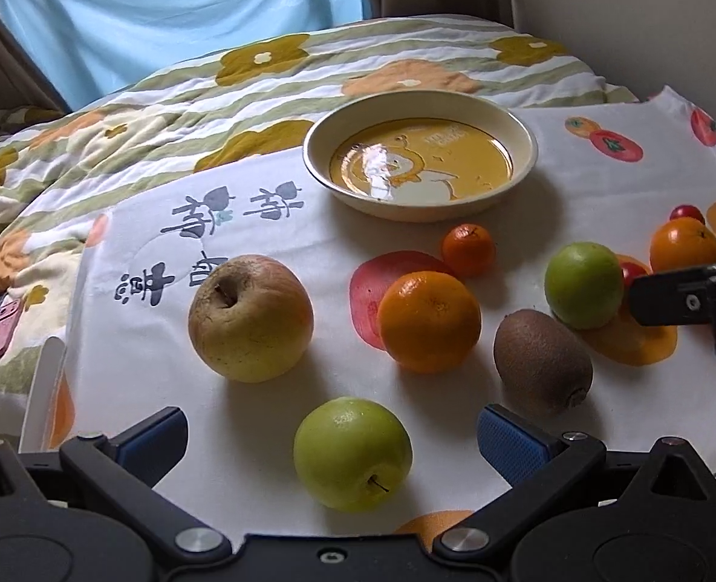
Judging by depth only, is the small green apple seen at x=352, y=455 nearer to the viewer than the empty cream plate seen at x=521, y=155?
Yep.

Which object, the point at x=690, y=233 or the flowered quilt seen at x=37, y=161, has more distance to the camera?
The flowered quilt seen at x=37, y=161, by depth.

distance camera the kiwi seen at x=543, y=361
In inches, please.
I'd say 8.6in.

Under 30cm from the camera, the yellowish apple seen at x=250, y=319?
Yep.

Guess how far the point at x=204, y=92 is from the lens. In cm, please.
Close to 106.4cm.

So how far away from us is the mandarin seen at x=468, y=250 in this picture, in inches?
Its depth is about 11.5in.

